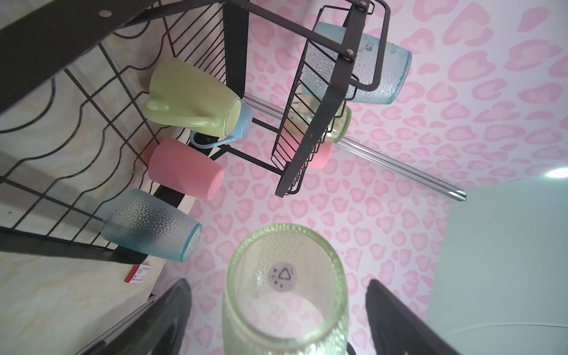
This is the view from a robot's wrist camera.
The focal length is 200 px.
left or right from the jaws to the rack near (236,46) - Left
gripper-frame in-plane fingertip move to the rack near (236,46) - Left by 0.084 meters, up by 0.129 meters
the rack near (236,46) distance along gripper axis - 0.419 meters
